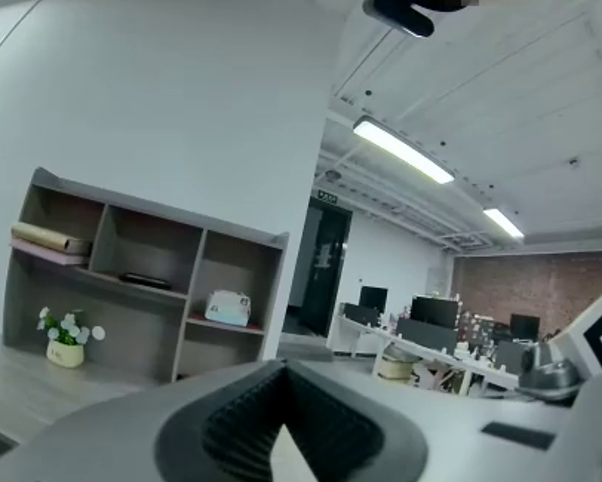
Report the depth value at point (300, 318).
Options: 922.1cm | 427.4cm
427.4cm
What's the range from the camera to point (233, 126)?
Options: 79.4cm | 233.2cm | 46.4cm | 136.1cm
79.4cm
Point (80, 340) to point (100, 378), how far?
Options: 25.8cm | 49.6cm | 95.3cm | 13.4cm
13.4cm
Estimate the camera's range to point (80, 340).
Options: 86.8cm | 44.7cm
44.7cm
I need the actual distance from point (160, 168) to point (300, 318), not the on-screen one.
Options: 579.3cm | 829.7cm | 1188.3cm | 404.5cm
404.5cm
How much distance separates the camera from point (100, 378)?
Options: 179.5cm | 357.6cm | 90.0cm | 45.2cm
45.2cm
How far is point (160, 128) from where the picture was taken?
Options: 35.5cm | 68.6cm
68.6cm
